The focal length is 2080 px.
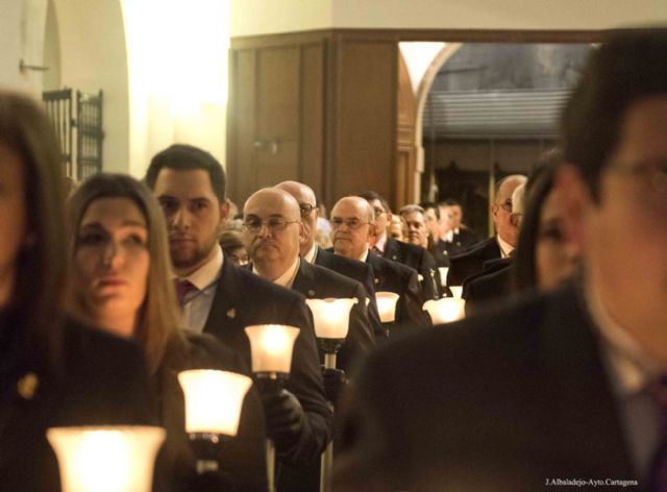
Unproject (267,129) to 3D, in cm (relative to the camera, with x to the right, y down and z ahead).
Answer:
(-79, -139, 2488)

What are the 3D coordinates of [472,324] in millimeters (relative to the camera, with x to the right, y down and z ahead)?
(177, 100, 2641)

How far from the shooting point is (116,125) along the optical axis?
22.6 m

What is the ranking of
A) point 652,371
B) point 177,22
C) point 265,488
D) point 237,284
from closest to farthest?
point 652,371 → point 265,488 → point 237,284 → point 177,22

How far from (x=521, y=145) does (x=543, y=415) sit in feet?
133

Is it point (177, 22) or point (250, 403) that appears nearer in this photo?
point (250, 403)

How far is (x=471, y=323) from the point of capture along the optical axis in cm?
264

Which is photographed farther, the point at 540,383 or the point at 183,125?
the point at 183,125

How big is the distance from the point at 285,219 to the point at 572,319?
705 centimetres

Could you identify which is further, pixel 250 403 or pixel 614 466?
pixel 250 403

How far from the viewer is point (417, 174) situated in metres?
30.7

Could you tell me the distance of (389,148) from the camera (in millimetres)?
24639

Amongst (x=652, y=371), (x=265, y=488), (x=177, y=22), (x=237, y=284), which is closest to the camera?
(x=652, y=371)

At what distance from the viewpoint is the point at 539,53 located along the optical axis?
40880mm

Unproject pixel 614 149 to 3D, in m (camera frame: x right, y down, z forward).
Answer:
(0.33, -0.11, 2.46)

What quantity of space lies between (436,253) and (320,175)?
2445mm

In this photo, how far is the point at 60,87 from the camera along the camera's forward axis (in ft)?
75.6

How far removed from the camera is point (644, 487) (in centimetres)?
243

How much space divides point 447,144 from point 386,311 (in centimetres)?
3238

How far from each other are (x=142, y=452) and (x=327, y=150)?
20844 mm

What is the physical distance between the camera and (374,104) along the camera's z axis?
2459 centimetres

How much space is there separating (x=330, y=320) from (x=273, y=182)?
53.9 ft

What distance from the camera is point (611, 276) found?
2.37 m
